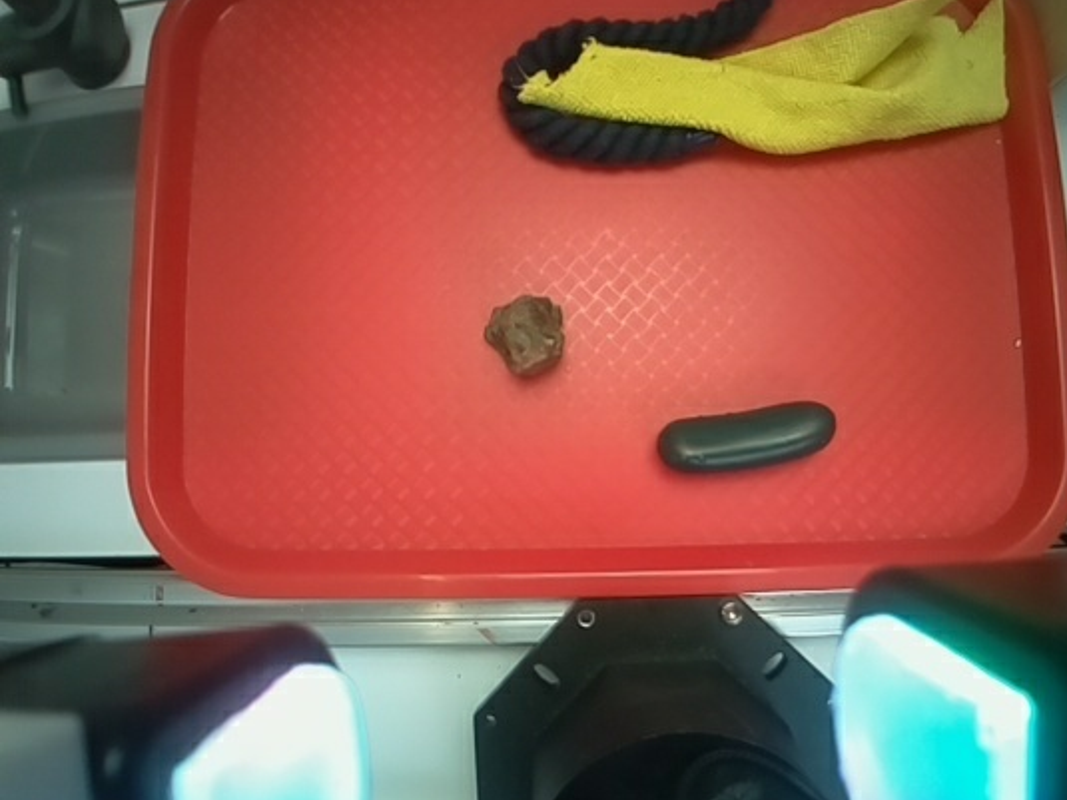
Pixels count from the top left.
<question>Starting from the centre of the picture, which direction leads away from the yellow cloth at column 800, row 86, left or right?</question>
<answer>left</answer>
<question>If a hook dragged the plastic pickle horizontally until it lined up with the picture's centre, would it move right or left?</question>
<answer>left</answer>
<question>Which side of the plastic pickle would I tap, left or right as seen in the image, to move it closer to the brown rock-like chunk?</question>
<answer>right</answer>
